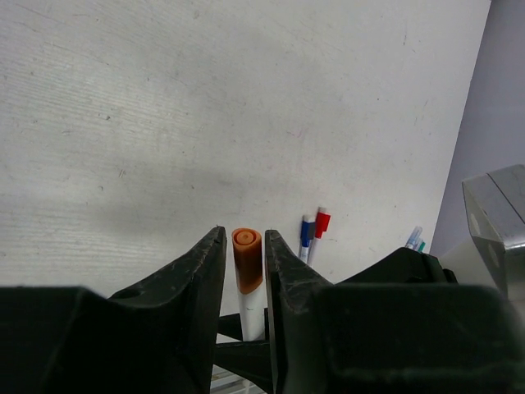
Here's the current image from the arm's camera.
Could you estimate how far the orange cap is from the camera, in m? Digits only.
0.14
